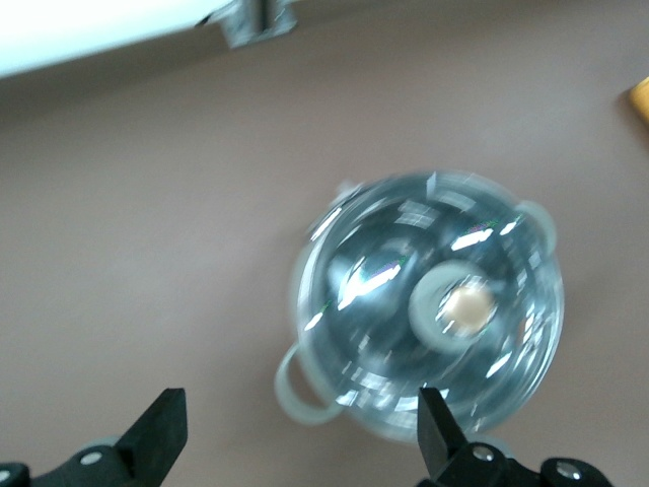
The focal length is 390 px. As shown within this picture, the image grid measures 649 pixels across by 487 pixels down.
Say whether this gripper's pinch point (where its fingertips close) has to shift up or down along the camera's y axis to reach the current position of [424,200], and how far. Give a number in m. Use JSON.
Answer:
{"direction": "up", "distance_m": 0.106}

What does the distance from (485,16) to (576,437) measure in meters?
0.576

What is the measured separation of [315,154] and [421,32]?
224mm

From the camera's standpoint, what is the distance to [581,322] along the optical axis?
0.521m

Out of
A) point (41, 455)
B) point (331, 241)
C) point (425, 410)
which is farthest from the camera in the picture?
point (41, 455)

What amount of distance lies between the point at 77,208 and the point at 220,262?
0.169 meters

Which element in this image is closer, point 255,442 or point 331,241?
point 331,241

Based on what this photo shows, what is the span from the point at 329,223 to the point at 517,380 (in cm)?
23.0

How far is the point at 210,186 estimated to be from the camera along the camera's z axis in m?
0.463

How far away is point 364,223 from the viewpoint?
0.361 metres

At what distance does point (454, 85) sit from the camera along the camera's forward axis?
0.522 meters

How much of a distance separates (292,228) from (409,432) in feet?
0.830

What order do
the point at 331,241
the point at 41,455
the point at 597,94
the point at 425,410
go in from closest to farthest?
1. the point at 425,410
2. the point at 331,241
3. the point at 41,455
4. the point at 597,94

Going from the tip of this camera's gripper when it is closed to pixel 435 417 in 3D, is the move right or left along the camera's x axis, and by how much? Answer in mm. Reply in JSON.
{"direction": "right", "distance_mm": 45}

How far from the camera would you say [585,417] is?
0.511 meters

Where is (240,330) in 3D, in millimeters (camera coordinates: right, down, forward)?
(-101, 95, 455)

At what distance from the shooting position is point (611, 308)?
1.737ft

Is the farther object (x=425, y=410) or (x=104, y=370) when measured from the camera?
(x=104, y=370)

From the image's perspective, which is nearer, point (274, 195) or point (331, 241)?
point (331, 241)

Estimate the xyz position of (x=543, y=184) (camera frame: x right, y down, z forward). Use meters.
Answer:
(0.292, -0.086, 0.529)

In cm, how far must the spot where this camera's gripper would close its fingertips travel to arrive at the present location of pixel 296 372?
30.9

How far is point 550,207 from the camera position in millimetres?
528

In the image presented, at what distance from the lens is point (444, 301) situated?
32.3 cm

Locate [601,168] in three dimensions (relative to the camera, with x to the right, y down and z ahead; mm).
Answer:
(384, -111, 545)

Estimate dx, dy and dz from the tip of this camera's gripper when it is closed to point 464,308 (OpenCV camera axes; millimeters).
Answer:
(121, -13, 152)

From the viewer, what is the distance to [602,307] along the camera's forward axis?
20.77 inches

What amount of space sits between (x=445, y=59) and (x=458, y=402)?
0.428 m
